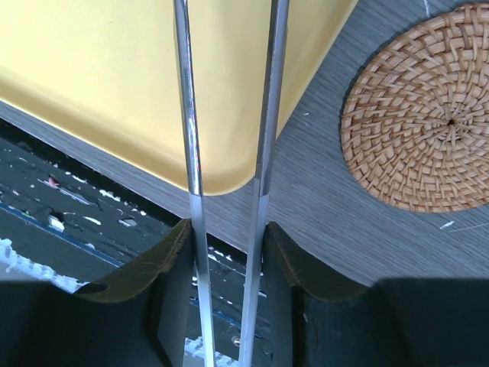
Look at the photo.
The left/right gap between the gripper fingers and the yellow tray near (72, 59) measures 87 mm left.
The off-center distance of the woven coaster near (453, 124) from the gripper centerline is 113 mm right.
The gripper's remaining advance to be level with the yellow tray near (72, 59) is 91 mm.
The woven coaster near (453, 124) sits 164 mm from the camera.
